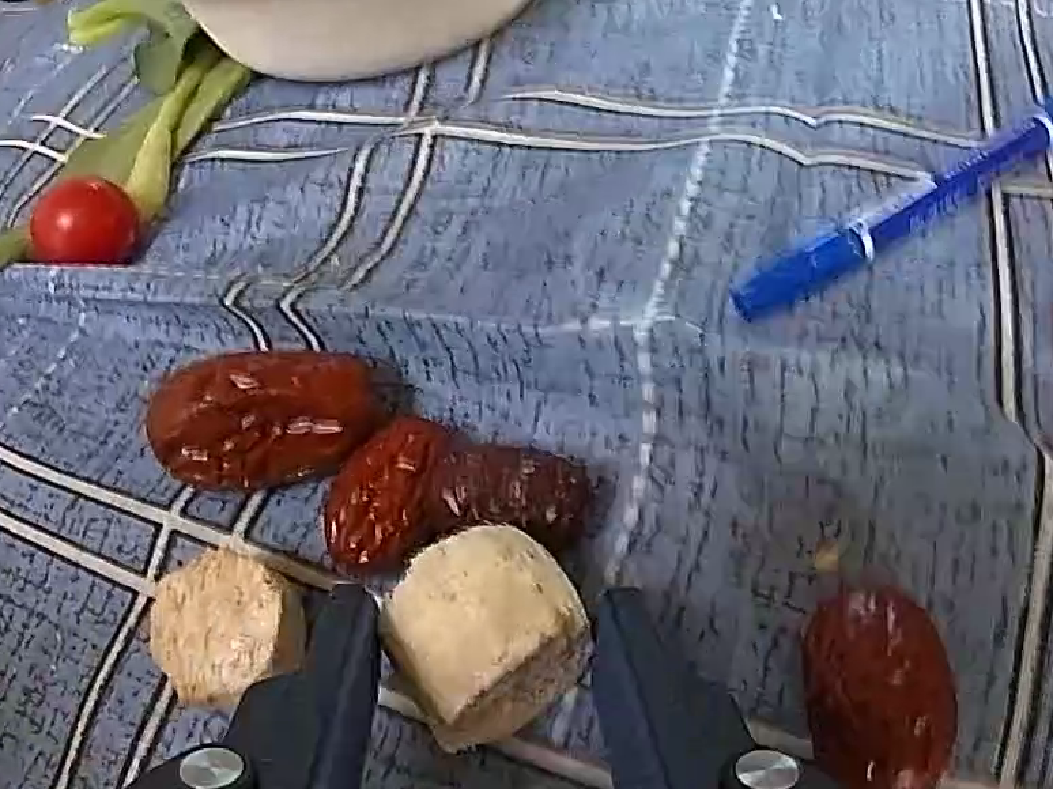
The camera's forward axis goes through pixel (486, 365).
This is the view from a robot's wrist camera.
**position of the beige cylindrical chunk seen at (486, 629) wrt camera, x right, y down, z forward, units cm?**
0.1, 3.1, 10.7

